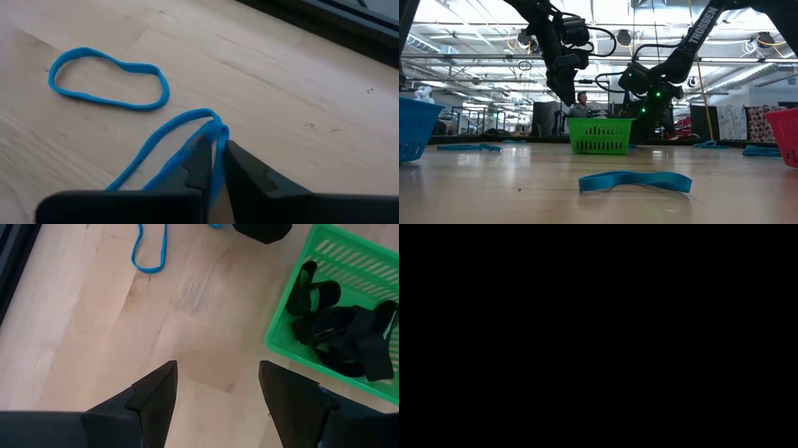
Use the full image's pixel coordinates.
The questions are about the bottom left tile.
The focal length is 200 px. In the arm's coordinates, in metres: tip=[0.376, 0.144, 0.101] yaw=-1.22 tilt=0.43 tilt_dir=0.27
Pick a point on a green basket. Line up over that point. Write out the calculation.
Green basket: pixel (349, 317)
Spot straight below the gripper: (208, 364)
Gap right in the picture ≈ 0.137 m
Gap up in the picture ≈ 0.045 m
Picture right, in the arm's axes = (cos(yaw), sin(yaw)) = (cos(-1.22), sin(-1.22)) = (0.344, -0.939)
Picture up, in the arm's axes = (-sin(yaw), cos(yaw)) = (0.939, 0.344)
Move = gap right × picture right + gap up × picture up = 0.137 × (0.344, -0.939) + 0.045 × (0.939, 0.344) = (0.089, -0.113) m
Target = tip + move = (0.376, 0.144) + (0.089, -0.113) = (0.465, 0.031) m
Length of the move = √(0.089² + (-0.113)²) = 0.144 m
Lined up to begin with (within 0.02 m)? 0.144 ≥ 0.02, so no
